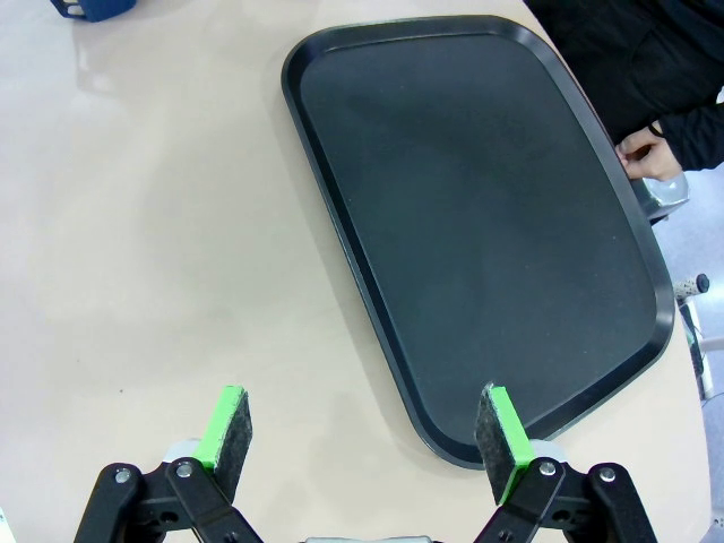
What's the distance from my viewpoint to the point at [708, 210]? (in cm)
152.9 centimetres.
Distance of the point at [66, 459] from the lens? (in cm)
20.0 centimetres.
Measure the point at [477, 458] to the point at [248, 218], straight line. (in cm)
21.4 centimetres.
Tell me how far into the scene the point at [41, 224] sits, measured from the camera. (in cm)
22.8 centimetres.
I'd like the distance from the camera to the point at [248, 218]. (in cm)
25.5 centimetres.
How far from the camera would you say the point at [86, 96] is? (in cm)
25.3 centimetres.
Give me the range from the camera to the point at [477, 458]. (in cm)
23.5 centimetres.
